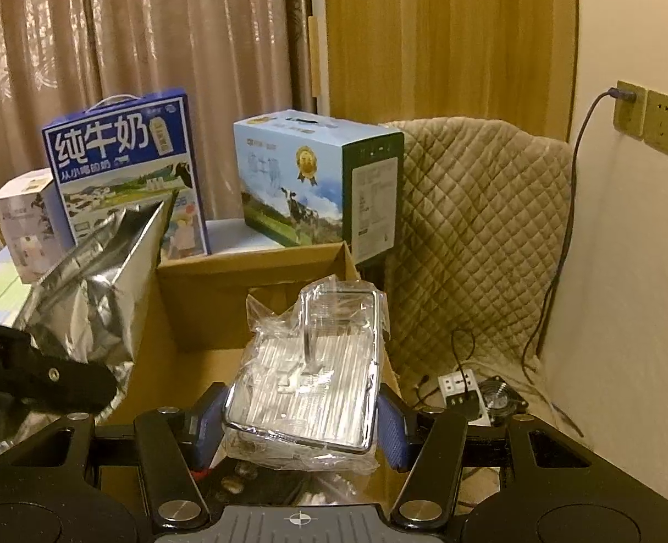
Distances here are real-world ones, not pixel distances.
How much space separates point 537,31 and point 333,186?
0.541 metres

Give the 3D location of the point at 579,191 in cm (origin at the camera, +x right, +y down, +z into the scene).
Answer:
(51.1, -16.9, 73.5)

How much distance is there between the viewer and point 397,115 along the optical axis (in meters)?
0.718

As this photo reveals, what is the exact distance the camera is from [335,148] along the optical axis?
1.702 feet

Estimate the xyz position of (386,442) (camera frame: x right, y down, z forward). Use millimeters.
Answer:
(16, 48, 111)

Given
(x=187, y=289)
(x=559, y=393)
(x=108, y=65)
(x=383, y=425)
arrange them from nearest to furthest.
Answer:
1. (x=383, y=425)
2. (x=187, y=289)
3. (x=559, y=393)
4. (x=108, y=65)

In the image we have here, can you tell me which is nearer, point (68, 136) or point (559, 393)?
point (68, 136)

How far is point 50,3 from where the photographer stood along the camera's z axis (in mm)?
1106

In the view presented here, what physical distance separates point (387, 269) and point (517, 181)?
0.314 metres

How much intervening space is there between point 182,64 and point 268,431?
1.622 m

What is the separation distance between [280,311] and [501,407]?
21.41 inches

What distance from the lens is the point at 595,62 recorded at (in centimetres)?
60.4

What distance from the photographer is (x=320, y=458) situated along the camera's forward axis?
11.8cm

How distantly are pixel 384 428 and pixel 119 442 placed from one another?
74 millimetres

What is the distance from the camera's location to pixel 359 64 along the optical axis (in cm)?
66.7

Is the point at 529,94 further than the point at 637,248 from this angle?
Yes

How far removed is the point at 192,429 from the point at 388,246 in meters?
0.581

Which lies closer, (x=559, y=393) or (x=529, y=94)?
(x=529, y=94)

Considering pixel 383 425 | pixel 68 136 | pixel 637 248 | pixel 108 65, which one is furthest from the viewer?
pixel 108 65

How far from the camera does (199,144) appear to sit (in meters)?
1.519

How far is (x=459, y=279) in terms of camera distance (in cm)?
81.3

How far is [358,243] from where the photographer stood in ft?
1.987

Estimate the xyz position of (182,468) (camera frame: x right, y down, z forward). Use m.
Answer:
(-0.027, 0.036, 0.066)
